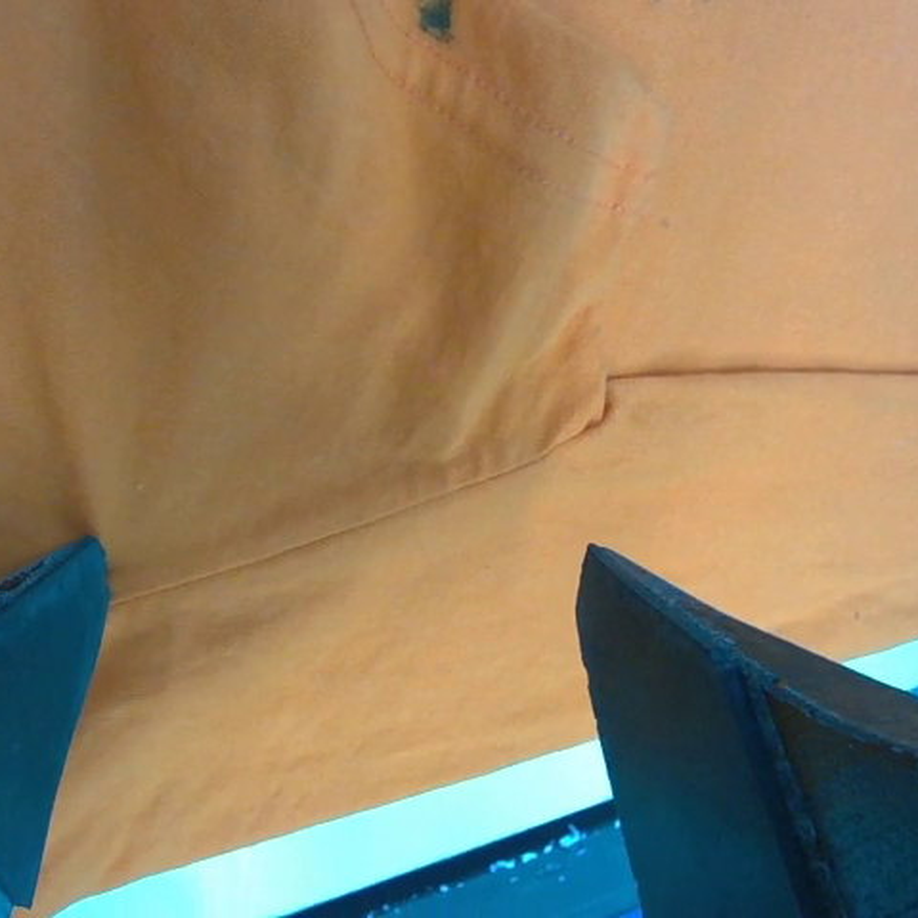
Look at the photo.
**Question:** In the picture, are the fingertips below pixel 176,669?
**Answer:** no

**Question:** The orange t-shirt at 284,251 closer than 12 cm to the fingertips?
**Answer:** yes

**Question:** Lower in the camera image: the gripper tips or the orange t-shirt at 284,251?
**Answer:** the gripper tips

